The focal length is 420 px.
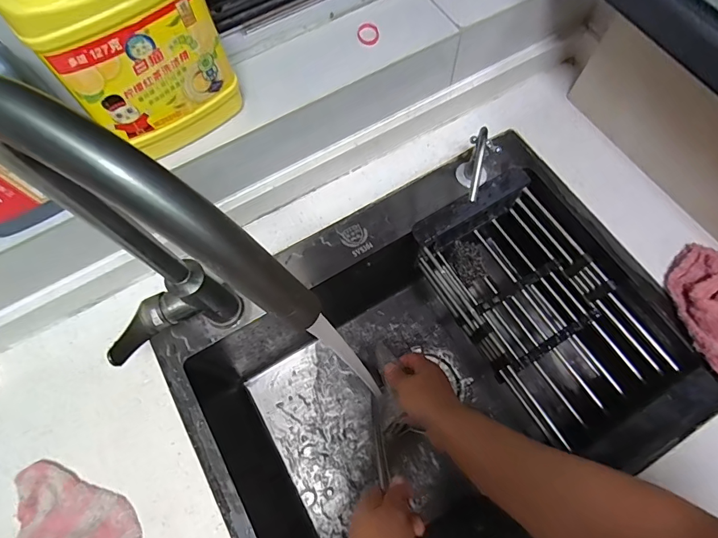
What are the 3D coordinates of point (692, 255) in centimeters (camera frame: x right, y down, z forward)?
(42.3, -1.8, 53.3)

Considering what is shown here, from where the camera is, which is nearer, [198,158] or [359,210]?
[198,158]

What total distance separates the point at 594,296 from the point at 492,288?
0.464ft

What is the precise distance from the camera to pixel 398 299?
750mm

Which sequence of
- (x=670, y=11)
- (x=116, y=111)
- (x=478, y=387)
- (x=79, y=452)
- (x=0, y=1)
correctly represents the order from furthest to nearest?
(x=478, y=387) > (x=79, y=452) > (x=670, y=11) > (x=116, y=111) > (x=0, y=1)

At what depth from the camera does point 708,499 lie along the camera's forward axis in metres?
0.44

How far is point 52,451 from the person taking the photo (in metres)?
0.47

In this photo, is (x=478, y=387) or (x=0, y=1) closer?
(x=0, y=1)

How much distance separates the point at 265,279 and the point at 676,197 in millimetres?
645

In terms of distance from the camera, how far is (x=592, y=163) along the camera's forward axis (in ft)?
2.02

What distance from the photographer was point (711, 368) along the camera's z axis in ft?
1.62

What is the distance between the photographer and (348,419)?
0.68m

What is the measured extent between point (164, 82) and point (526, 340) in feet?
1.79

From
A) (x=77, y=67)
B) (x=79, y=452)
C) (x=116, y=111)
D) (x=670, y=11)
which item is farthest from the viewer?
(x=79, y=452)

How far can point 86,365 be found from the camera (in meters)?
0.51

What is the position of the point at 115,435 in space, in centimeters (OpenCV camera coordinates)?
(-28.0, 19.2, 48.4)

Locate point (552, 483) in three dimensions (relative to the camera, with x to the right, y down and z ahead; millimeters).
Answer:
(153, 170, 333)

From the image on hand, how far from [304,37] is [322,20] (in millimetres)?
34

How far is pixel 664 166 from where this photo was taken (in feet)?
1.94

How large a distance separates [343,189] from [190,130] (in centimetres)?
22.2

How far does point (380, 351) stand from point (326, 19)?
43.1cm

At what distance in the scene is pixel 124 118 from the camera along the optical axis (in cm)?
39.7

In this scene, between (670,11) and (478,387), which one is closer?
(670,11)
